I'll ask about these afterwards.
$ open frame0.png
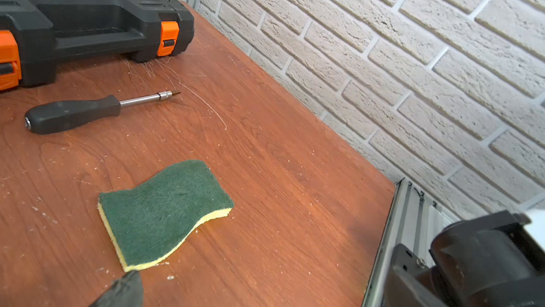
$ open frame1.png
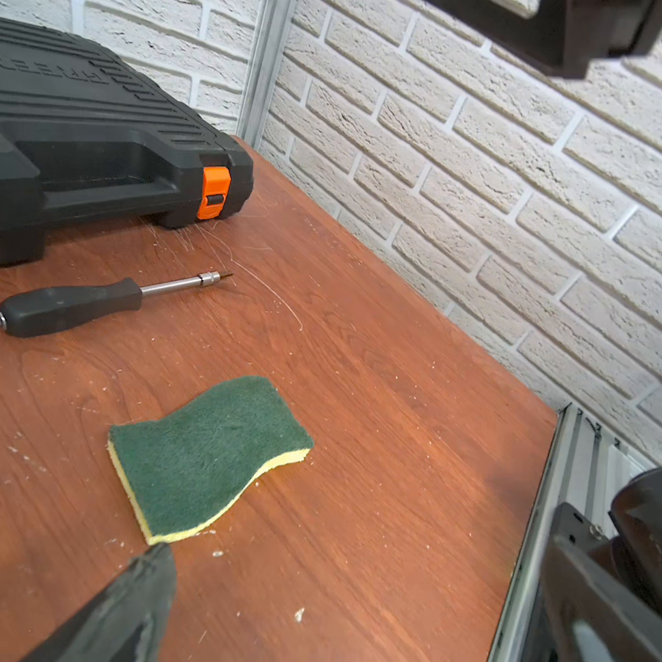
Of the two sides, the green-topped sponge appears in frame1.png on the left.
